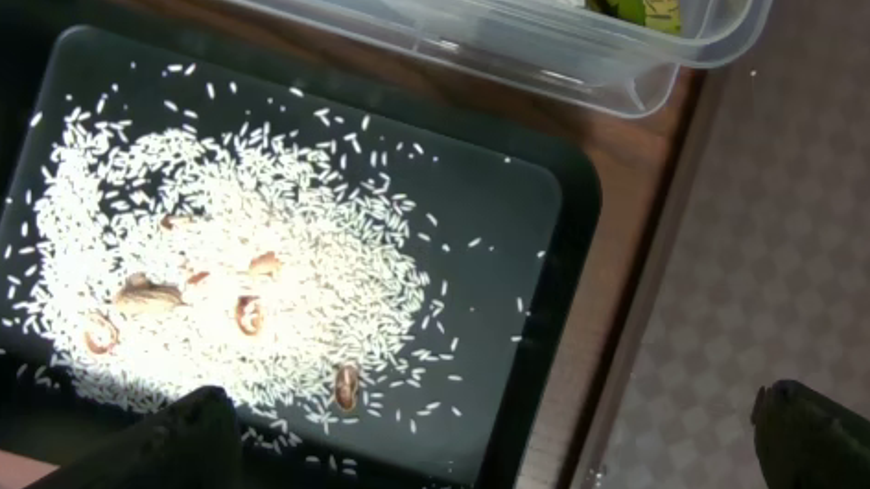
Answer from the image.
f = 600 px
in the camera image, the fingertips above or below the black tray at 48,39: below
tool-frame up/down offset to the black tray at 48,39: up: 2.0 centimeters
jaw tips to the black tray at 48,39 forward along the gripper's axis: 20.8 centimeters
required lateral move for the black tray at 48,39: left
